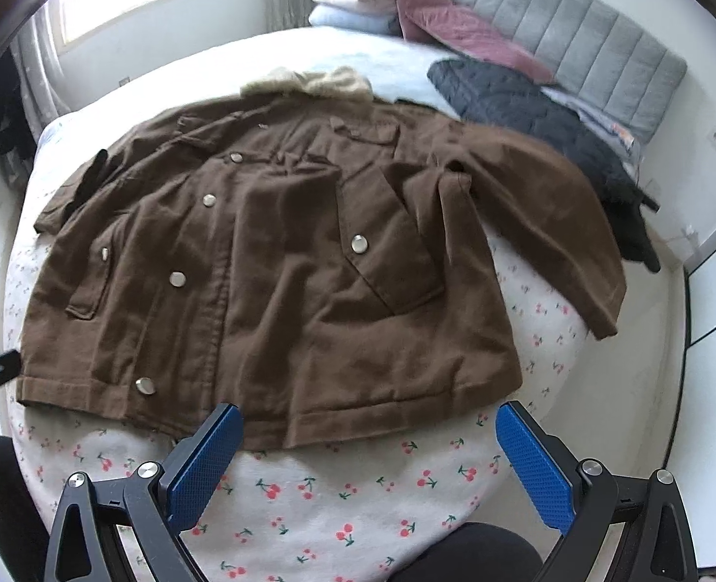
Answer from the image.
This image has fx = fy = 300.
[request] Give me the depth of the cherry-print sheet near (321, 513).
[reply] About 0.178 metres
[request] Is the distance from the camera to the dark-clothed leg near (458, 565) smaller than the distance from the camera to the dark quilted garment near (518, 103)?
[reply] Yes
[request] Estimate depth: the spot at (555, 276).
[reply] About 0.324 metres
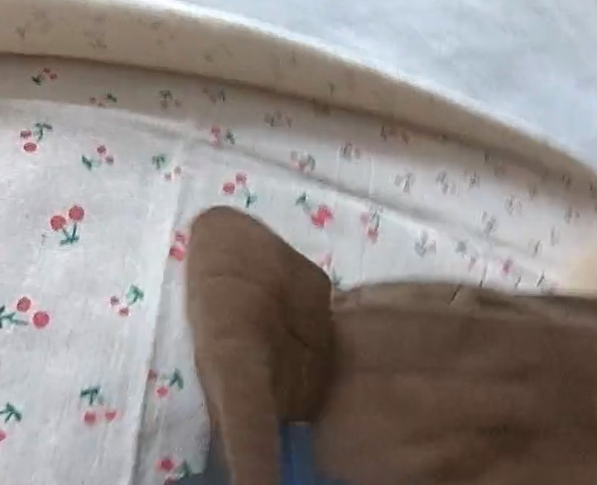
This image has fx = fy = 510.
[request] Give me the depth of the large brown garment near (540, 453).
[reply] About 0.164 metres
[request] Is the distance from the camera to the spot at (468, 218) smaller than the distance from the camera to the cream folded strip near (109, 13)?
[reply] No
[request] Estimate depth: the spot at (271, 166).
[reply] About 0.213 metres
